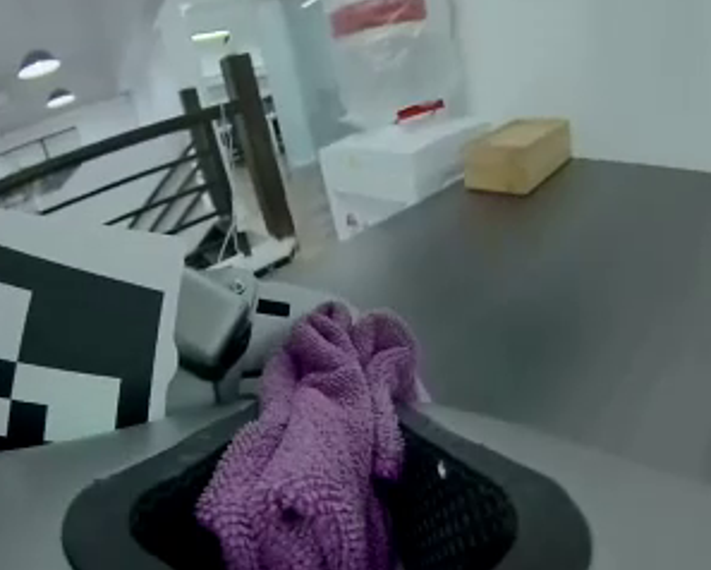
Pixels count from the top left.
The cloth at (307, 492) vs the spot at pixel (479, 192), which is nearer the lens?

cloth at (307, 492)

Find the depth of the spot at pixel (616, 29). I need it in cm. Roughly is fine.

45

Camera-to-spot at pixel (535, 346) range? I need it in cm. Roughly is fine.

28

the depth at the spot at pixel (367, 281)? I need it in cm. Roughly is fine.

42

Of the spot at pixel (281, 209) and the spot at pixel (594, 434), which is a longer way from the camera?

spot at pixel (281, 209)

